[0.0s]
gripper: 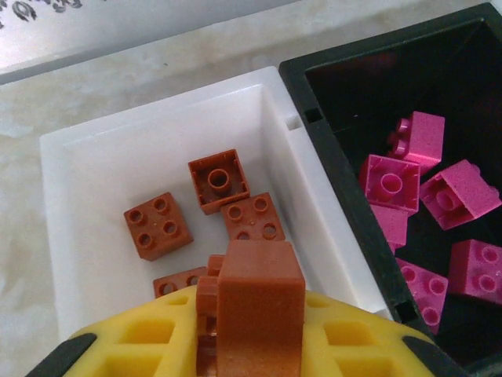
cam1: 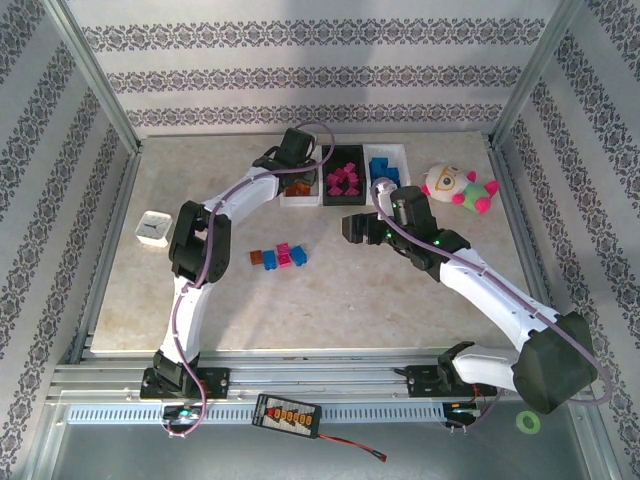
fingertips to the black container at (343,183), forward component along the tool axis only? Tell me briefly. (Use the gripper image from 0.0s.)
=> Approximately 5.1 cm.
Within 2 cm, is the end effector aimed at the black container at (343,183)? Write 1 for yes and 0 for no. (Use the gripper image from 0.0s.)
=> 0
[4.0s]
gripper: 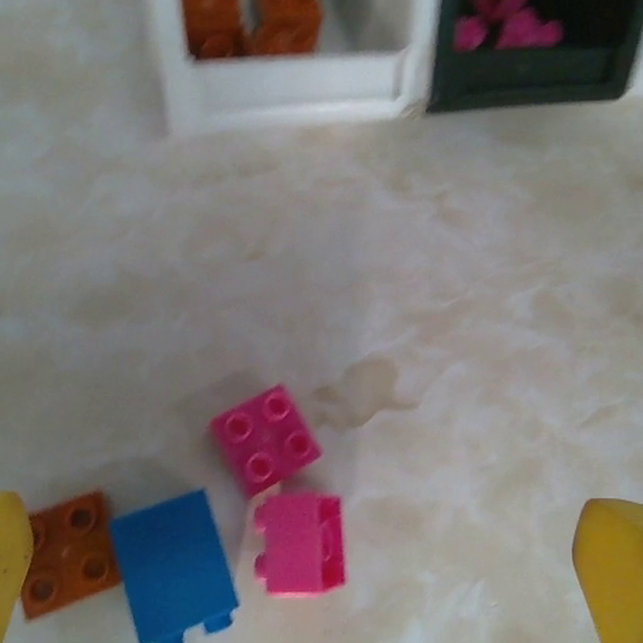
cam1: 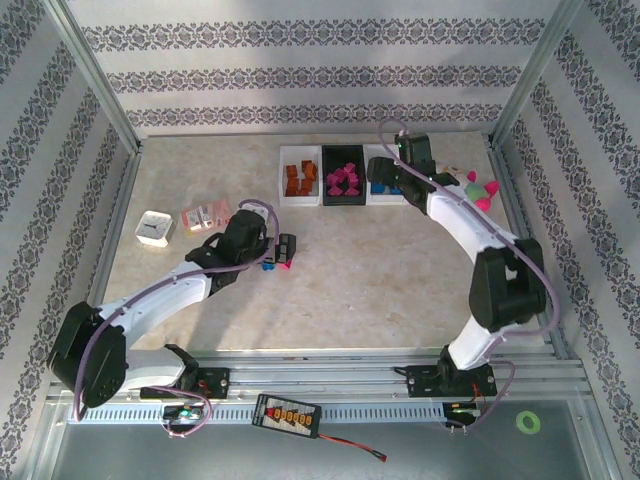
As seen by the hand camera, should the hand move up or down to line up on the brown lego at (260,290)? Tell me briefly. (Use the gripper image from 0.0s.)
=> In the picture, up.
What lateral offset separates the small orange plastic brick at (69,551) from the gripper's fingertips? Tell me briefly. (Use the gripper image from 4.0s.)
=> Maybe 7.4 cm left.
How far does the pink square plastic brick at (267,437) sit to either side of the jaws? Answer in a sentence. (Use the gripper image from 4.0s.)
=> It comes to 1.2 cm left.
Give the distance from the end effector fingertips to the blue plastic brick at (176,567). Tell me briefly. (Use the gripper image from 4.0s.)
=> About 9.8 cm straight-line.
